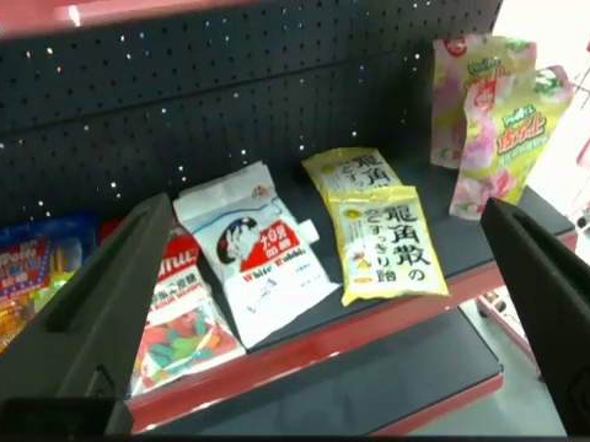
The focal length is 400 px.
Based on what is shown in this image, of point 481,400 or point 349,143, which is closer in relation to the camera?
point 349,143

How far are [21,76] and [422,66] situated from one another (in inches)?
21.76

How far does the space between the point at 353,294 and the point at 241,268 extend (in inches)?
5.51

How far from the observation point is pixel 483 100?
502 mm

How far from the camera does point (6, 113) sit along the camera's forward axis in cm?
47.5

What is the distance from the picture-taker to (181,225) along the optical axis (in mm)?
541

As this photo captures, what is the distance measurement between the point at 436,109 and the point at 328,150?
182 millimetres

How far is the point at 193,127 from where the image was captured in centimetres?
57.1

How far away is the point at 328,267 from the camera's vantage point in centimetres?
53.5

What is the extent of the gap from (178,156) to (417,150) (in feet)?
1.304

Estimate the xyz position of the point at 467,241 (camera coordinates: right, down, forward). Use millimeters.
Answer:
(247, 30, 572)

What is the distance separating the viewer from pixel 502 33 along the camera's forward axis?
0.678 metres

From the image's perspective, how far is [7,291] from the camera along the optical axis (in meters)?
0.489

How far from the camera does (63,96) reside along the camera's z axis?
486 millimetres

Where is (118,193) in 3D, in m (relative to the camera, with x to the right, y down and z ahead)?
(-0.257, -0.039, 0.592)

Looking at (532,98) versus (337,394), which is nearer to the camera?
(532,98)

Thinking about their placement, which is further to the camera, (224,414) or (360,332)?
(224,414)

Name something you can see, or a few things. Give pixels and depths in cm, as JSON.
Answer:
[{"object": "snack bags", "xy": [380, 240], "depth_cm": 54.1}]
